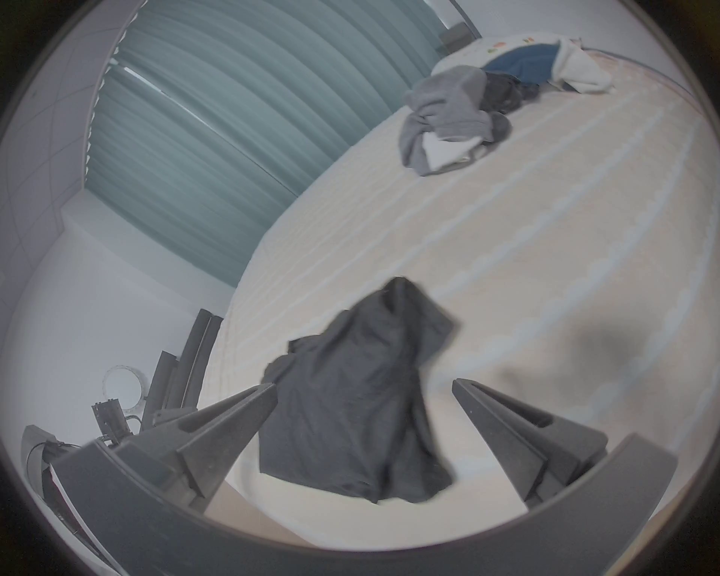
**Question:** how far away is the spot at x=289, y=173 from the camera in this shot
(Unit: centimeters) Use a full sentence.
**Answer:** In this image, the depth of the spot at x=289, y=173 is roughly 137 cm.

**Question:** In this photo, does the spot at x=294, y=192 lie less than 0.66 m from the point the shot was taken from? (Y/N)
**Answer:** N

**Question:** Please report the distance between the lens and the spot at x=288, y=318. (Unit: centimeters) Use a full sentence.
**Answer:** The spot at x=288, y=318 lies at roughly 40 cm from the camera.

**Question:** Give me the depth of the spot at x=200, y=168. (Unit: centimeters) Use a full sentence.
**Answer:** The estimated depth of the spot at x=200, y=168 from the camera is 120 cm.

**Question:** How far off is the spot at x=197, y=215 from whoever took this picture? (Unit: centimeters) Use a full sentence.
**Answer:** The estimated depth of the spot at x=197, y=215 from the camera is 152 cm.

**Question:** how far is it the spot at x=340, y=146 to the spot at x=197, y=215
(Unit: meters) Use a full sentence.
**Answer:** The straight-line distance between the spot at x=340, y=146 and the spot at x=197, y=215 is 1.53 m.

